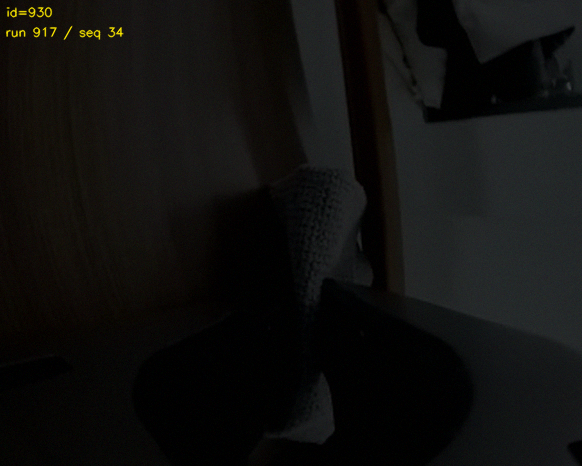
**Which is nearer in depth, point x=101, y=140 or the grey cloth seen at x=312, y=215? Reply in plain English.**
Of the two, point x=101, y=140 and the grey cloth seen at x=312, y=215, the one nearest the camera is point x=101, y=140.

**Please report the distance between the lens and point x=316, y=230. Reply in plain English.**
The z-distance from the camera to point x=316, y=230 is 10.4 cm.

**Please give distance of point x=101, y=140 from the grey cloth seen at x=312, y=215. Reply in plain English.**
The segment joining point x=101, y=140 and the grey cloth seen at x=312, y=215 has a length of 7.6 cm.

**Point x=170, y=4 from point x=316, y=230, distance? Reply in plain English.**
Point x=170, y=4 and point x=316, y=230 are 10.2 cm apart.

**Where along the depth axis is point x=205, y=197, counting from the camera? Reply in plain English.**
The distance from the camera to point x=205, y=197 comes out to 9.8 cm.

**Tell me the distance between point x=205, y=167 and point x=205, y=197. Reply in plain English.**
Measured in 3D, the distance from point x=205, y=167 to point x=205, y=197 is 1.1 cm.

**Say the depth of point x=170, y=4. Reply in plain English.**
The distance from the camera to point x=170, y=4 is 7.2 cm.

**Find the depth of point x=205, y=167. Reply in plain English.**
By my estimate, point x=205, y=167 is 9.6 cm from the camera.

